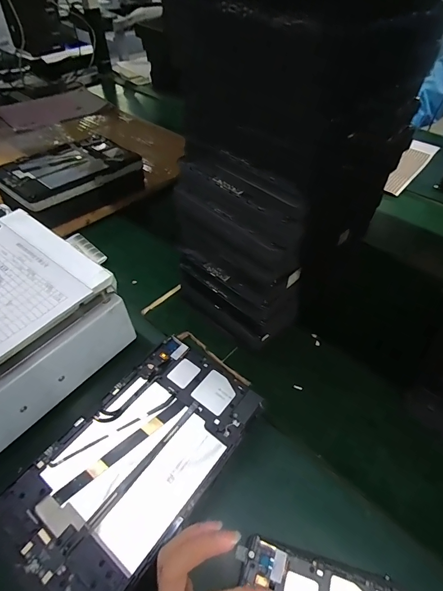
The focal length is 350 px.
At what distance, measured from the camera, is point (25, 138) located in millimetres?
993

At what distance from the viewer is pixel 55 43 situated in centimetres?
155.4

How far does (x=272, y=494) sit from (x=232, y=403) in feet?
0.34

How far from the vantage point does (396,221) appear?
0.80 meters

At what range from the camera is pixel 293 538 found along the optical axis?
13.86 inches

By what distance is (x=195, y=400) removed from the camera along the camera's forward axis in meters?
0.39

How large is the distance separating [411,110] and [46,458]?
549 millimetres

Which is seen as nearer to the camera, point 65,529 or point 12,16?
point 65,529

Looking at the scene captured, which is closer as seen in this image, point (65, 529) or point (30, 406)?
point (65, 529)

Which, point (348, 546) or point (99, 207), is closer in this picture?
point (348, 546)

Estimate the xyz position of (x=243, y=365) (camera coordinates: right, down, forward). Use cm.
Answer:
(3.2, 9.6, 47.0)

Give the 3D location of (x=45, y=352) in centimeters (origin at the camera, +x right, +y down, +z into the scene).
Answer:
(-19.1, 6.2, 38.8)

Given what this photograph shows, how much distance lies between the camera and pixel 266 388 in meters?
0.44

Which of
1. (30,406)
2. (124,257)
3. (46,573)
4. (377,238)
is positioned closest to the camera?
(46,573)

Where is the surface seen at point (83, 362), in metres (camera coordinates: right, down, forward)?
(-0.170, 0.084, 0.440)

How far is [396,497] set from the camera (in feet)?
1.19

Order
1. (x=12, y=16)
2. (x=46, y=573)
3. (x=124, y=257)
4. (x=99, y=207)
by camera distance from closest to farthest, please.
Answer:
(x=46, y=573)
(x=124, y=257)
(x=99, y=207)
(x=12, y=16)

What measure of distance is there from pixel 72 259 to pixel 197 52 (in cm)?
25.7

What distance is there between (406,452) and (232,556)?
21.9cm

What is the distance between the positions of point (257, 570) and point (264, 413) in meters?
0.15

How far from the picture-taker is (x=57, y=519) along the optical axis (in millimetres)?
324

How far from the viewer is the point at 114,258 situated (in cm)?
64.8

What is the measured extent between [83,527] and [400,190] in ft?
2.90
